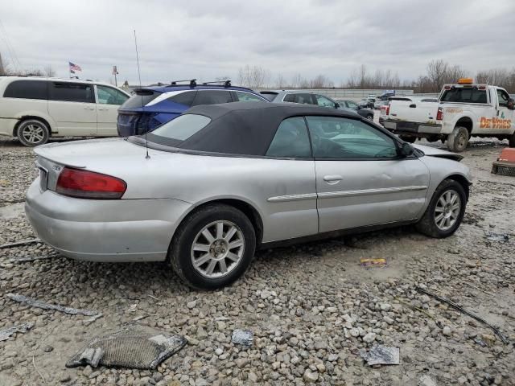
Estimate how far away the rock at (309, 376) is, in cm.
240.6
